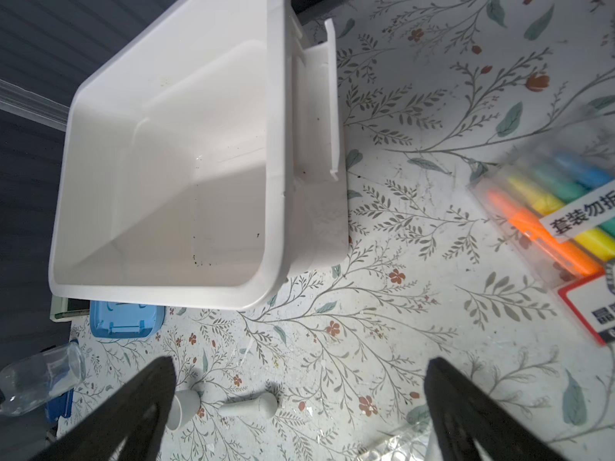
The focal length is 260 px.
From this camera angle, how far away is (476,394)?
78 mm

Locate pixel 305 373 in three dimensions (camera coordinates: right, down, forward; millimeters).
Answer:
(-3, 156, 306)

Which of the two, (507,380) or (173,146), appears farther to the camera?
(173,146)

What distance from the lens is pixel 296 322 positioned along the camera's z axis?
0.32 metres

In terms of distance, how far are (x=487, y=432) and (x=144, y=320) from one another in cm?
53.6

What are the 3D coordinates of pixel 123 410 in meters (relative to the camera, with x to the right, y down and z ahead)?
(-0.047, 0.043, 0.066)

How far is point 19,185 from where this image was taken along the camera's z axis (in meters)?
0.59

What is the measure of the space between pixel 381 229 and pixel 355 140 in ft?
0.34

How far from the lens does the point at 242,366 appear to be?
1.157 ft

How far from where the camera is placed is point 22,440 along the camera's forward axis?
584 millimetres

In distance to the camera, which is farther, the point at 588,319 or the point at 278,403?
the point at 278,403

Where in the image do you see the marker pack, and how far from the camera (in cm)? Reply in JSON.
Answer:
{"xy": [585, 223], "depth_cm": 19.1}

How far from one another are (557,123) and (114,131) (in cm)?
49.3

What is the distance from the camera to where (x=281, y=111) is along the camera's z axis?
15.2 centimetres

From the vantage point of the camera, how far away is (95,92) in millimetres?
303

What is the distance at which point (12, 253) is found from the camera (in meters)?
0.57

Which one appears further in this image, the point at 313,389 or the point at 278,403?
the point at 278,403

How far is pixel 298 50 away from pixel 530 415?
12.14 inches
